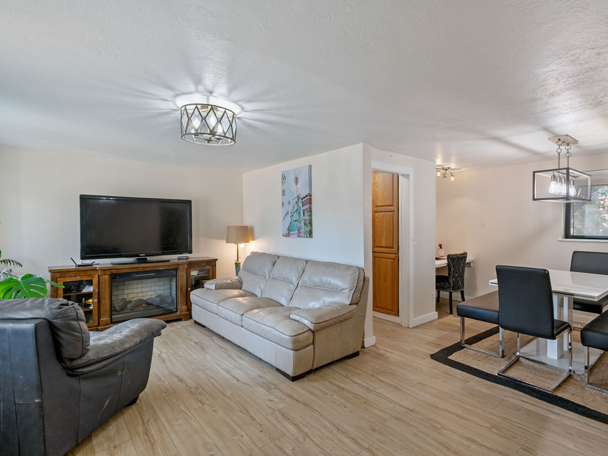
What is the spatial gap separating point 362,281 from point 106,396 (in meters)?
2.26

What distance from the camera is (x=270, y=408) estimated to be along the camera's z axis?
239 cm

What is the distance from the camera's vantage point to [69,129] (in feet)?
10.2

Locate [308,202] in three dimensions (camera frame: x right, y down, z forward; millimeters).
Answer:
(67, -327, 4126)

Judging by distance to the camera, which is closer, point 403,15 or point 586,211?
point 403,15

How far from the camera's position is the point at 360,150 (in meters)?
3.42

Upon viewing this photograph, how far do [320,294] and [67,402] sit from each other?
2.21m

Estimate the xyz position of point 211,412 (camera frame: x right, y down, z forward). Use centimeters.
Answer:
(-67, 134, 235)

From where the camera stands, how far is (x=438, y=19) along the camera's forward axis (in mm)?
1347

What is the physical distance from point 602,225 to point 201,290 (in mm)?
5373

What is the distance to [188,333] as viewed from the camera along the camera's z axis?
4.12 metres

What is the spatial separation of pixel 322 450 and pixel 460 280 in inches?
143

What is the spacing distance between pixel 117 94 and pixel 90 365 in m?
1.73

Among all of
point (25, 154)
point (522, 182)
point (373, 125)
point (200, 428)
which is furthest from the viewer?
point (522, 182)

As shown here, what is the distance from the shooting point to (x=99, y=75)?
193 cm

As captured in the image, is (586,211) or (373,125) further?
(586,211)

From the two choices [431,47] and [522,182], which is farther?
[522,182]

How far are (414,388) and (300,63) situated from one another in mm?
2550

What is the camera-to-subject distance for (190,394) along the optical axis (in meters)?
2.62

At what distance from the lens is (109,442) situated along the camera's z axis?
2058 millimetres

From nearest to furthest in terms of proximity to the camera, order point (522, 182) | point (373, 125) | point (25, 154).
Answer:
point (373, 125) < point (25, 154) < point (522, 182)

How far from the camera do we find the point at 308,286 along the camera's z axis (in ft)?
12.0

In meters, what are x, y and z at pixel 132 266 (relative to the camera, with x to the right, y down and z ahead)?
(-2.19, 0.49, 4.21)
